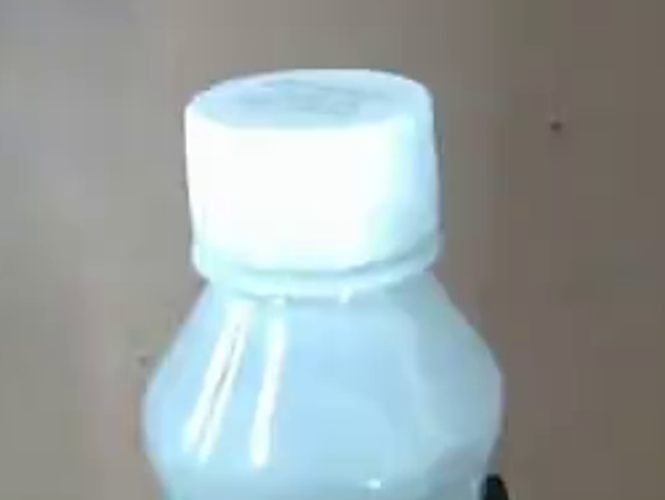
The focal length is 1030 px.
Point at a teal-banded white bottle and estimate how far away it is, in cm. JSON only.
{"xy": [323, 418], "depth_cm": 11.0}
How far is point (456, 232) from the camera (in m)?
0.32
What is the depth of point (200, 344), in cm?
11.7
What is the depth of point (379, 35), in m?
0.30
